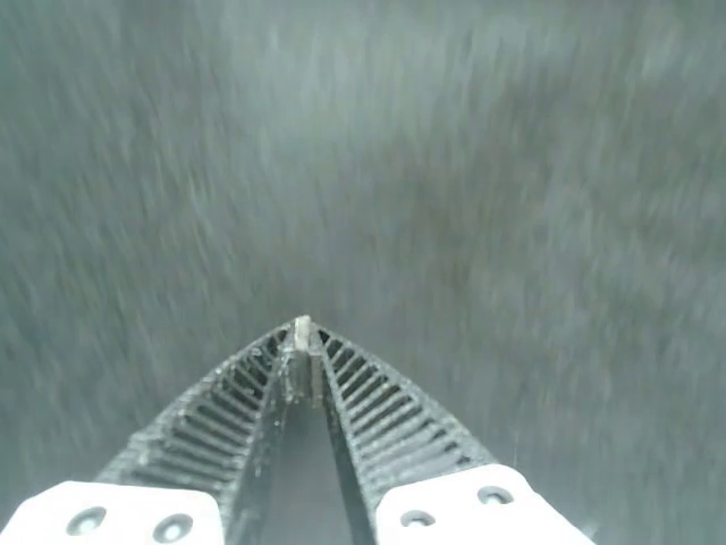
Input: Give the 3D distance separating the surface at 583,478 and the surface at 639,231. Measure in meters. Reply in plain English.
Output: The straight-line distance between the surface at 583,478 and the surface at 639,231 is 0.068 metres.
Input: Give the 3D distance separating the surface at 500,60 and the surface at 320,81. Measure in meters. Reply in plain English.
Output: The straight-line distance between the surface at 500,60 and the surface at 320,81 is 0.051 metres.
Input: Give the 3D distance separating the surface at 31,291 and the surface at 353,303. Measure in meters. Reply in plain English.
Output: The straight-line distance between the surface at 31,291 and the surface at 353,303 is 0.085 metres.
